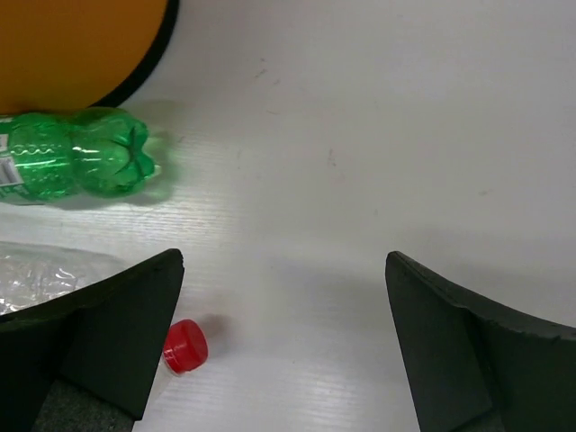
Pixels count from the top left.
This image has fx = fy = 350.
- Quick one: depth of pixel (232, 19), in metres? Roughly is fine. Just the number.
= 0.28
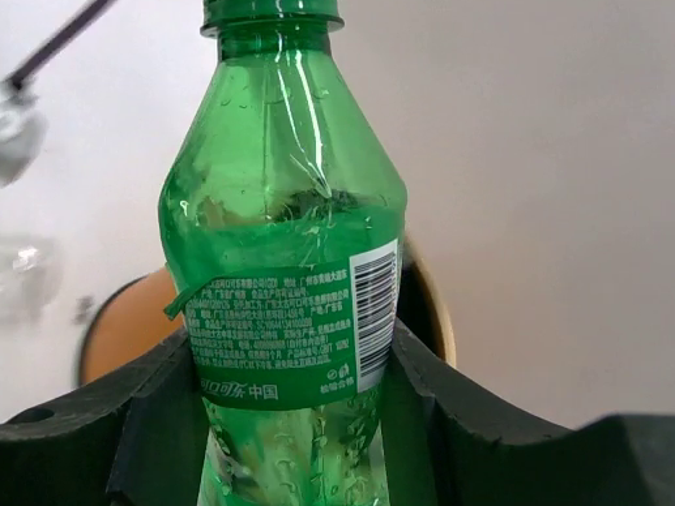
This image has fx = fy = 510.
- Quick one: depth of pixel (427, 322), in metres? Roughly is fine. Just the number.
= 0.47
